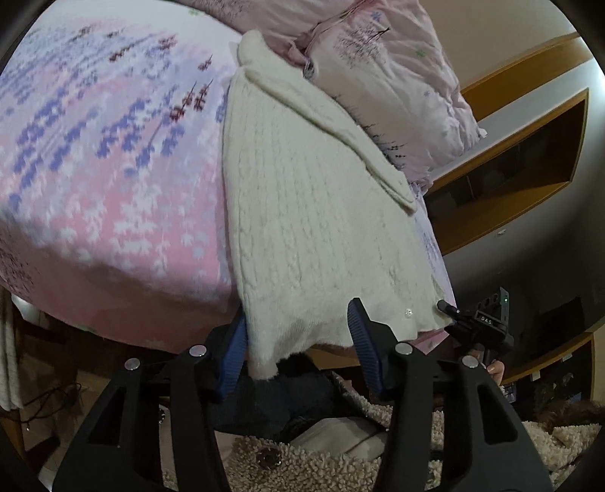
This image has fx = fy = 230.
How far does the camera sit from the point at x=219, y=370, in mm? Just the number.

71

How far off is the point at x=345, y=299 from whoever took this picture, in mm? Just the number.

173

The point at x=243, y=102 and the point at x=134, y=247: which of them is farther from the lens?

point at x=243, y=102

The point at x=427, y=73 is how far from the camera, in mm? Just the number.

367

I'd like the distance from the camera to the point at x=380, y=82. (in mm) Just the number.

386

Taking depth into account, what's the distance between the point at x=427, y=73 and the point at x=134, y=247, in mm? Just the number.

610

